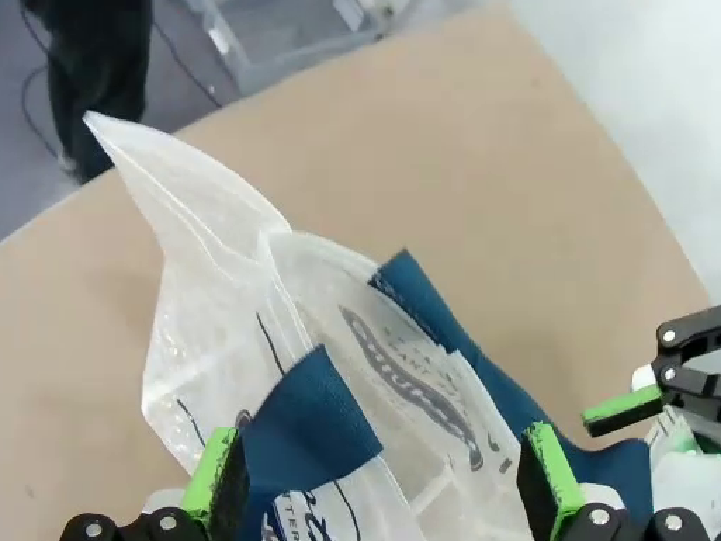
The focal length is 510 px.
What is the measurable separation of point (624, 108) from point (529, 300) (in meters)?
0.873

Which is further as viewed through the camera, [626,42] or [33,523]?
[626,42]

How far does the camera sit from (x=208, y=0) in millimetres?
1324

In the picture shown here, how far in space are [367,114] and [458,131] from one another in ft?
0.344

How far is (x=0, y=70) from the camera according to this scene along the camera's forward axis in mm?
1157

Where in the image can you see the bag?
(226, 295)

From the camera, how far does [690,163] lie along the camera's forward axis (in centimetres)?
98.2

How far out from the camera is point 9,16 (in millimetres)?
1199

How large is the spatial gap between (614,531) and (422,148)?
0.464m

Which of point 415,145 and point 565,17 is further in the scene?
point 565,17

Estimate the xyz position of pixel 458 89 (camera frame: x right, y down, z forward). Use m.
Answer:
(0.109, -0.207, 0.548)

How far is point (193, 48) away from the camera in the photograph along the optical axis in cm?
138.9

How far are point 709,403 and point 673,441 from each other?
0.605 m

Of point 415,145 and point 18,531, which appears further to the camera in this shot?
point 415,145

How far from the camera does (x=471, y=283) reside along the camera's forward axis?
0.496m

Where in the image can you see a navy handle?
(307, 429)

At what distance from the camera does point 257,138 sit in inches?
18.02

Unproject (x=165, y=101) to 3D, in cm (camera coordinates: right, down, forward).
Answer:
(-56.0, -48.0, 133.4)

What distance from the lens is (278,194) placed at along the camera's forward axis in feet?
1.483
